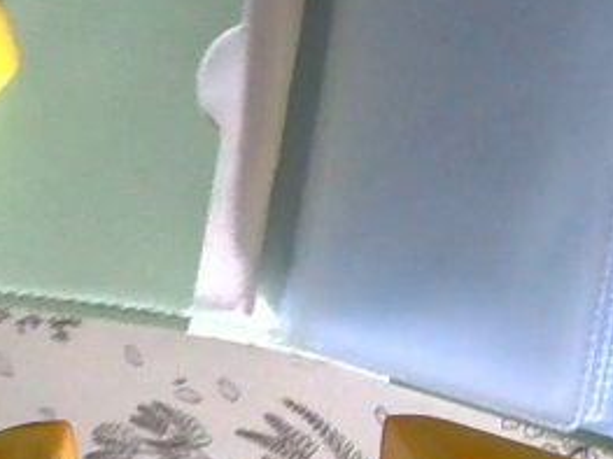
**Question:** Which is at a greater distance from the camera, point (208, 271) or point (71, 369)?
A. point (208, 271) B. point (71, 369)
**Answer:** B

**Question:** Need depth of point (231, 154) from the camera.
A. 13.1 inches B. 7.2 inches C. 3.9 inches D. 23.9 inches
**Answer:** B

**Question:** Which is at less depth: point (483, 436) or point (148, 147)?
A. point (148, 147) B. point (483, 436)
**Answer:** B

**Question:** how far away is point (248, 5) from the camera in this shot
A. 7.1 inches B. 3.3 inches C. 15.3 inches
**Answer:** A

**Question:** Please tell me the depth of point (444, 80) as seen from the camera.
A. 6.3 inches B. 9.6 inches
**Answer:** A

